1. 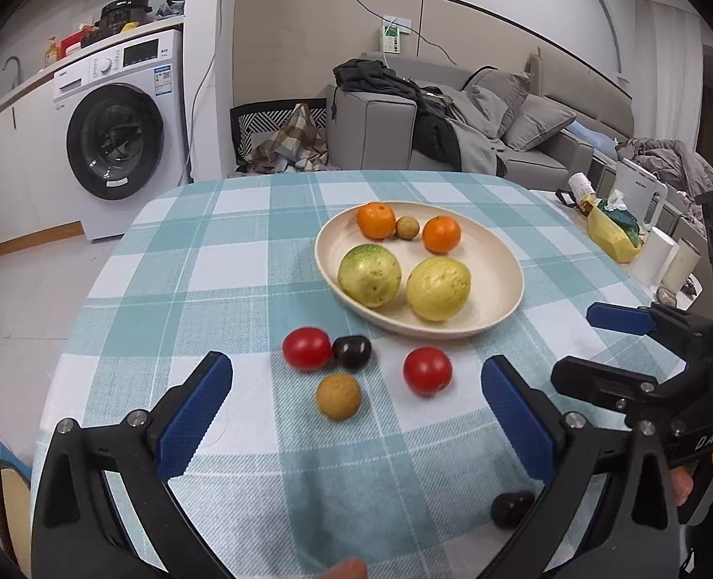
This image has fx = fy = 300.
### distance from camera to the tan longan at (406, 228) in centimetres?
30.5 cm

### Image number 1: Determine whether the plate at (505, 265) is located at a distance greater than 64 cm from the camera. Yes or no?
no

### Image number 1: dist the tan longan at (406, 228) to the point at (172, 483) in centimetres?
30.1 cm

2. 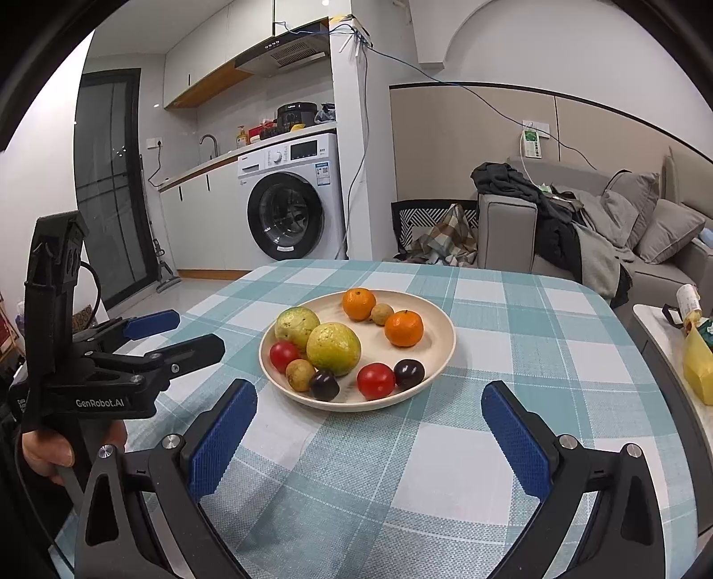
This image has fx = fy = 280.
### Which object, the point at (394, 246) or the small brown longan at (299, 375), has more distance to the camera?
the point at (394, 246)

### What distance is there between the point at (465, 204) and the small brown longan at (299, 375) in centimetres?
154.0 cm

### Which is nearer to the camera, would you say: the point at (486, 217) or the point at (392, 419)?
the point at (392, 419)

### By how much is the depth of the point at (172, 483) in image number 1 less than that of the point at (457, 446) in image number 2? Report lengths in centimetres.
5.3 cm

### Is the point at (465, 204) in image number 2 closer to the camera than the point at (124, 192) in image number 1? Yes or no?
no

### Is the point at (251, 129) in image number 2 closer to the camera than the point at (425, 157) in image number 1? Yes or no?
no

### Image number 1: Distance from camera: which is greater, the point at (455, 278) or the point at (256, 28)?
the point at (256, 28)

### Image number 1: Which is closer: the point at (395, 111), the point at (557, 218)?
the point at (557, 218)

